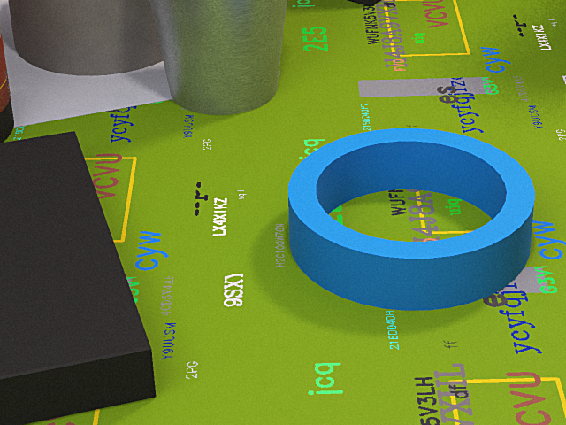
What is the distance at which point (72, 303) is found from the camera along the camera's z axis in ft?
1.668

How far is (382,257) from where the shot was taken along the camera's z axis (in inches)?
20.74

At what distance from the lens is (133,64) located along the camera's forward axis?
27.92 inches

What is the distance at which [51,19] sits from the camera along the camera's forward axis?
2.278ft

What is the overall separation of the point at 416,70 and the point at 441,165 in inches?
4.57

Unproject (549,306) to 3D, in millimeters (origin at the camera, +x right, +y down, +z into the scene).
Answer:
(101, 36, 538)

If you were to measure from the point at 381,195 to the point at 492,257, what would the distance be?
0.085 metres

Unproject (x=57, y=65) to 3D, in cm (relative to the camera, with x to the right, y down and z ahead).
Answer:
(-11.3, -7.4, 70.8)

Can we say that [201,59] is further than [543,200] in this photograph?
Yes

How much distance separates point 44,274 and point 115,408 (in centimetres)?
6.2

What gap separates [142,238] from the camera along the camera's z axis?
58.4cm

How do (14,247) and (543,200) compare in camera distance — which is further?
(543,200)

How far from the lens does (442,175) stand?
0.603 meters

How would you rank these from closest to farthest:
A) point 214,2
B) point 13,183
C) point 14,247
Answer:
point 14,247, point 13,183, point 214,2

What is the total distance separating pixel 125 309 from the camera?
0.504 m

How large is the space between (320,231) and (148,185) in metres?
0.108

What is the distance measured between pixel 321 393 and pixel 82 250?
109mm

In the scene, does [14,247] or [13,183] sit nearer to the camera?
[14,247]

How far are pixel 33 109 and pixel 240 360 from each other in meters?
0.221

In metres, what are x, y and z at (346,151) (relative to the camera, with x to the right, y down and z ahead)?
(0.026, -0.025, 0.591)

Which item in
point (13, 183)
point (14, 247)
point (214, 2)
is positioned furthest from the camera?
point (214, 2)

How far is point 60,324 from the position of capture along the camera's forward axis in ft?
1.634

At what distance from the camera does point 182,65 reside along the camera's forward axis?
65.8 centimetres
